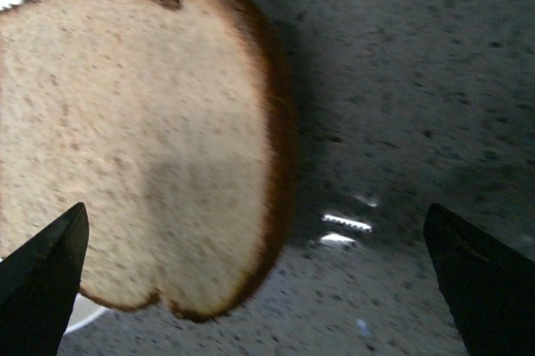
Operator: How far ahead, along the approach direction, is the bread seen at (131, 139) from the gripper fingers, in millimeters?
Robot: ~32 millimeters
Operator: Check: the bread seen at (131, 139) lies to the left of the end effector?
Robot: yes
